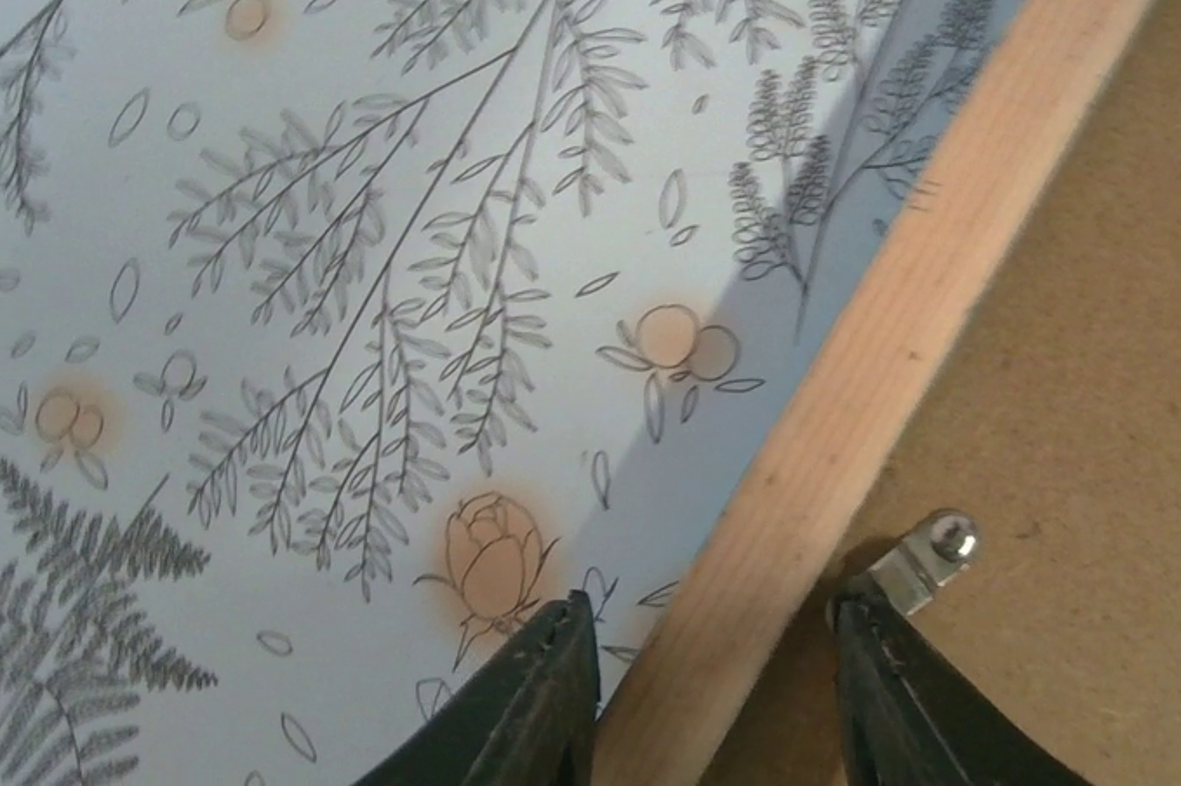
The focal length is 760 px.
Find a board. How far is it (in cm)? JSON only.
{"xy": [752, 576], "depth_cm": 9.3}
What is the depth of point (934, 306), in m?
0.10
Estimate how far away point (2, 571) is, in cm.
12.9
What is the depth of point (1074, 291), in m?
0.11
